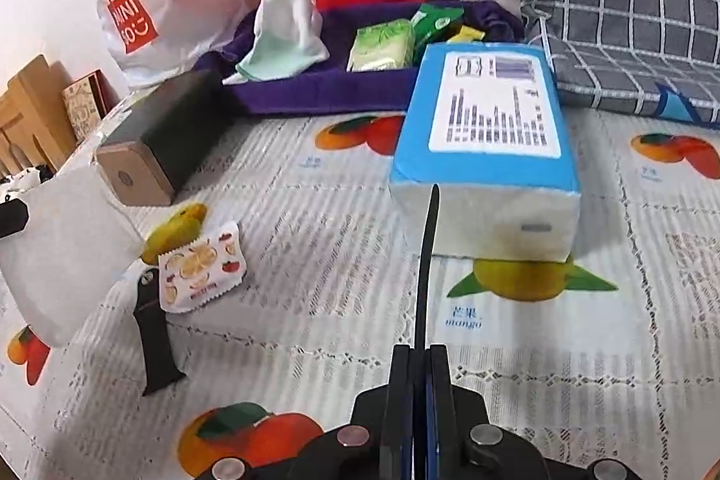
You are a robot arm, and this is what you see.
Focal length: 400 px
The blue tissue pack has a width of 8.8 centimeters.
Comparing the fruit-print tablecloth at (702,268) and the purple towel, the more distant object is the purple towel.
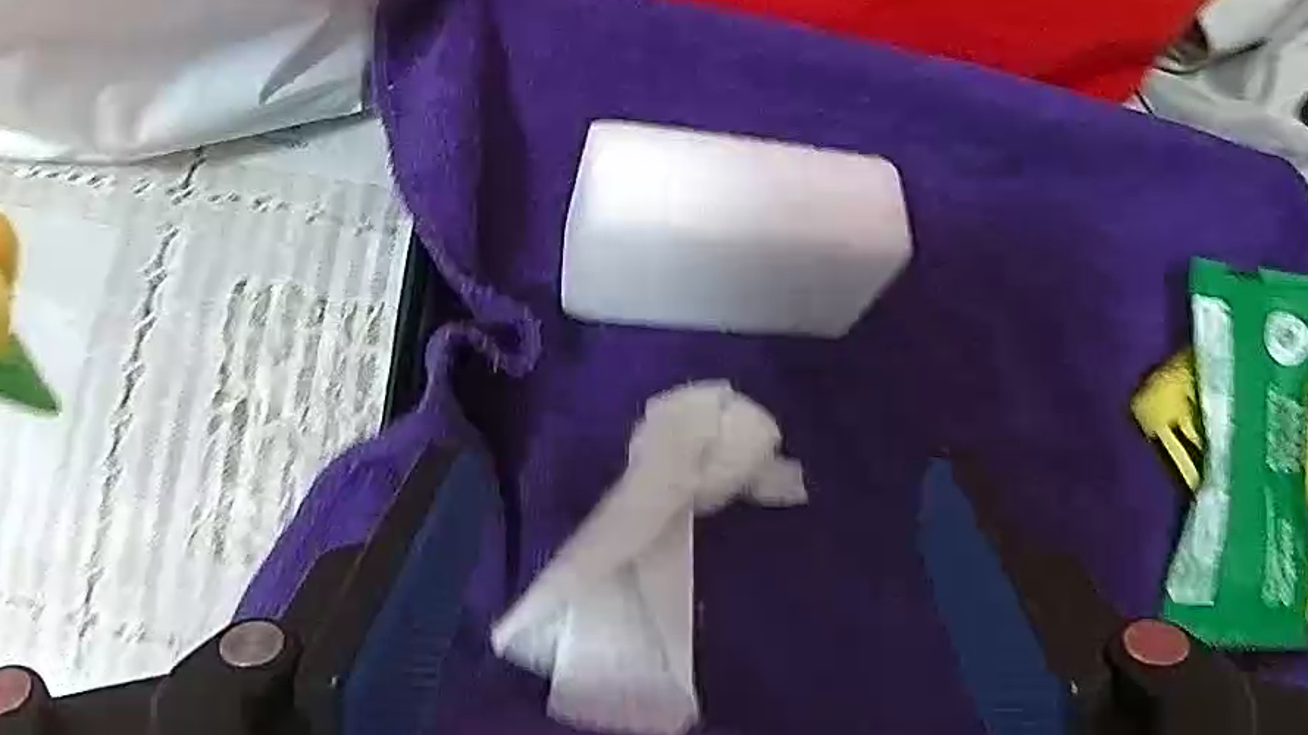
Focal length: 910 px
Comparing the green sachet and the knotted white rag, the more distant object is the green sachet.
